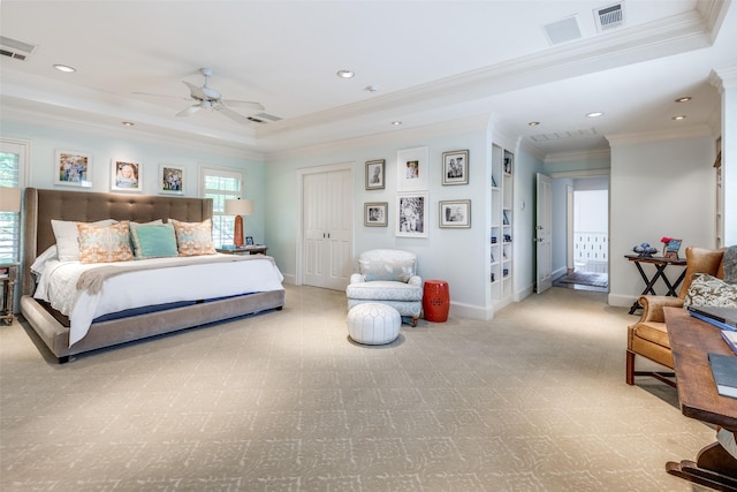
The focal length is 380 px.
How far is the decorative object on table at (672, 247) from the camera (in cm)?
477.7
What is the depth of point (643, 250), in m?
4.980
